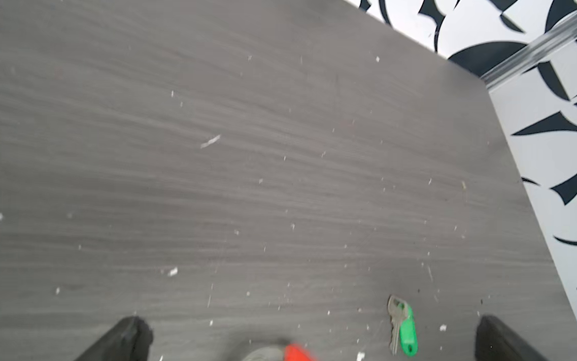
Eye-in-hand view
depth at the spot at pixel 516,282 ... 54cm.
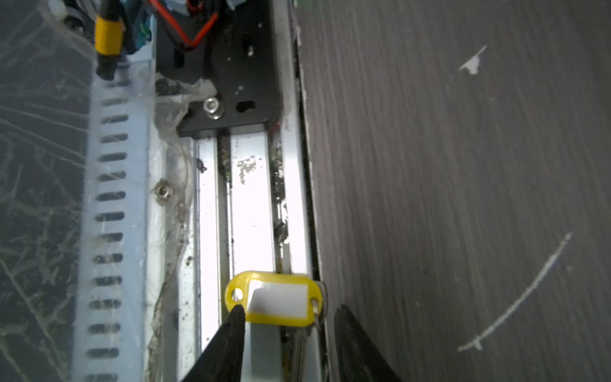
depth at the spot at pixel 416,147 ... 12cm.
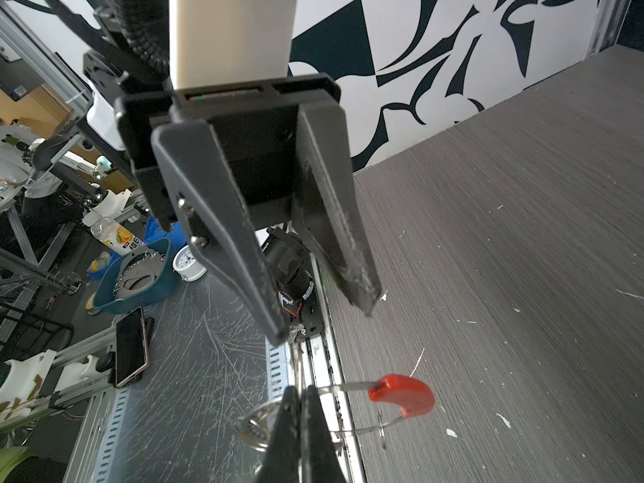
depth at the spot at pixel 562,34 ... 64cm.
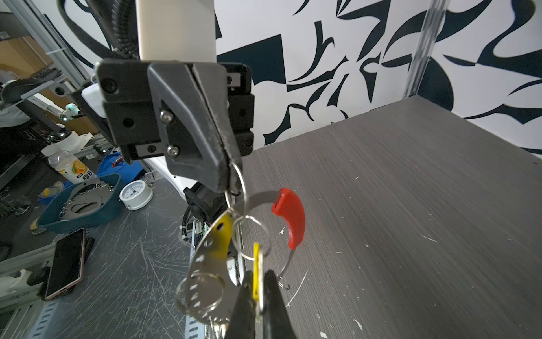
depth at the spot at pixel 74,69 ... 48cm.
